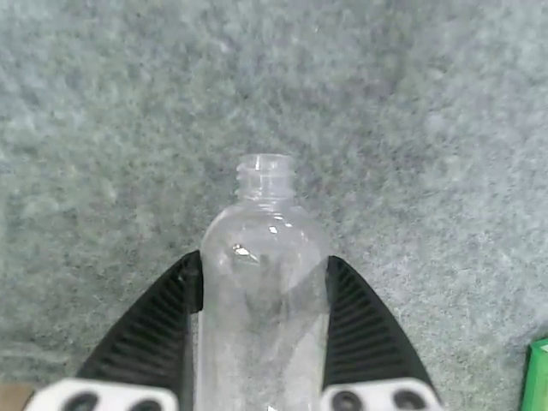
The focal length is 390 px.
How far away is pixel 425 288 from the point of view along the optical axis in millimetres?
189

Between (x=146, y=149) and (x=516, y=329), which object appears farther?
(x=516, y=329)

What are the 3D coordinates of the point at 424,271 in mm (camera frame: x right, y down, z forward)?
(68, 31, 186)

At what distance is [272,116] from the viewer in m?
0.152

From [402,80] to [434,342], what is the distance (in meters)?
0.130

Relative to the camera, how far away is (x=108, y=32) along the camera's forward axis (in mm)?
133

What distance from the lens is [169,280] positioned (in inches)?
4.36

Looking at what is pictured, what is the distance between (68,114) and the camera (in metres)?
0.136

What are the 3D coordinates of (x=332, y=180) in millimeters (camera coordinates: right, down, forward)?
(22, -11, 164)

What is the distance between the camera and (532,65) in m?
0.172

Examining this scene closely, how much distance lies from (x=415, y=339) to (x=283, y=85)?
139mm

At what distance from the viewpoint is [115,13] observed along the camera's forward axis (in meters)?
0.132

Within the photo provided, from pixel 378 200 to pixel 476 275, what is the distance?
2.72 inches

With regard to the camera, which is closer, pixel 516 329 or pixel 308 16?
pixel 308 16

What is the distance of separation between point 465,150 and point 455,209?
0.028 meters

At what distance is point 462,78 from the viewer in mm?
166
